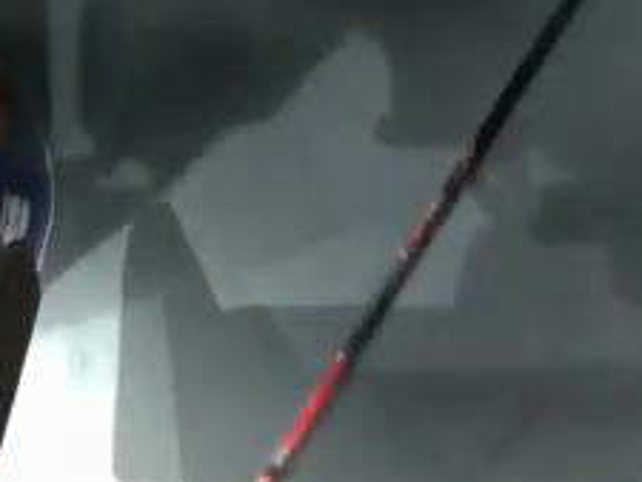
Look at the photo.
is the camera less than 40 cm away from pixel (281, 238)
yep
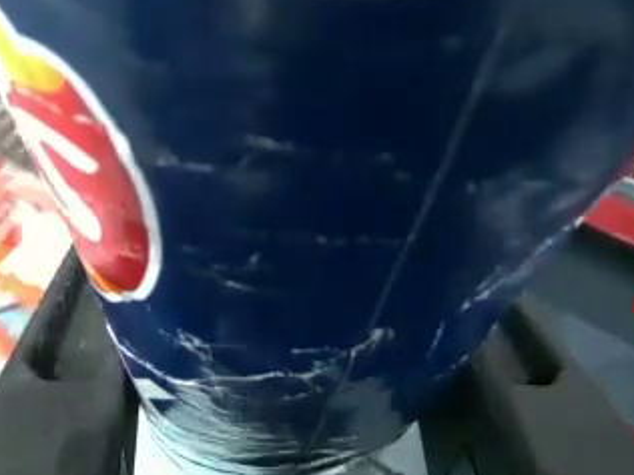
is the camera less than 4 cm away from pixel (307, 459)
nope
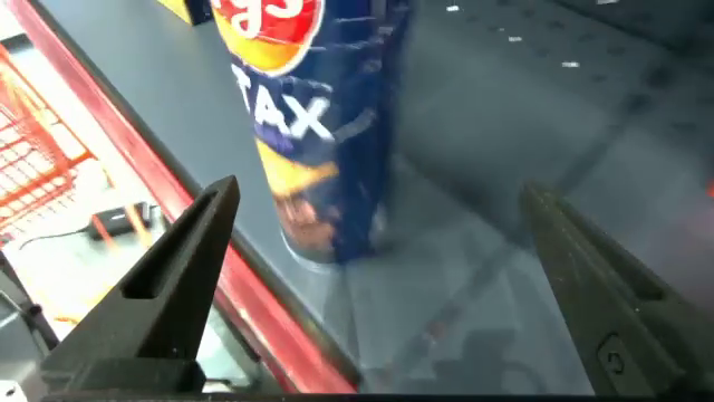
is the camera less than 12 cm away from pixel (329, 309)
nope
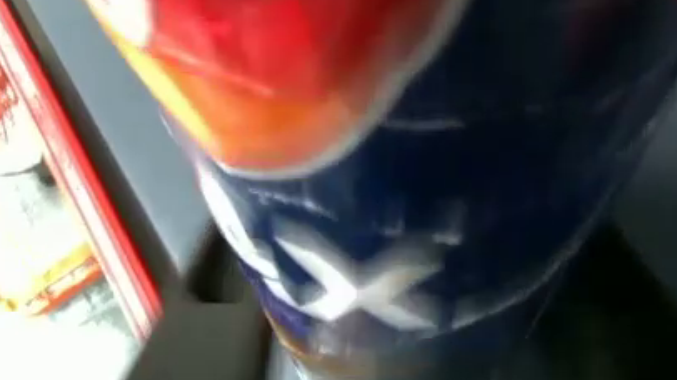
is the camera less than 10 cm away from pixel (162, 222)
nope
